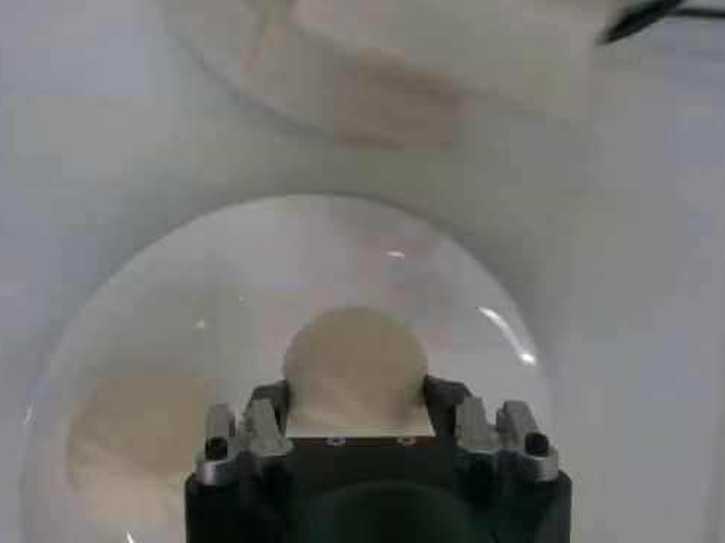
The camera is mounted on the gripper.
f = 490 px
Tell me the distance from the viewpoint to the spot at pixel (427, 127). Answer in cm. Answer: It's 32.5 cm away.
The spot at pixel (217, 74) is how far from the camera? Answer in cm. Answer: Roughly 28.8 cm.
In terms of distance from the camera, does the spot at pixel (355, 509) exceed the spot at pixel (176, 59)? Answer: Nope
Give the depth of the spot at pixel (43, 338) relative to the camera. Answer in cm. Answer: Estimated at 25.8 cm.
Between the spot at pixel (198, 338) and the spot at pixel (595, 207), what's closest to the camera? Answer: The spot at pixel (198, 338) is nearer the lens.
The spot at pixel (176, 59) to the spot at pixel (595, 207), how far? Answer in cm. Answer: Looks like 30.0 cm.
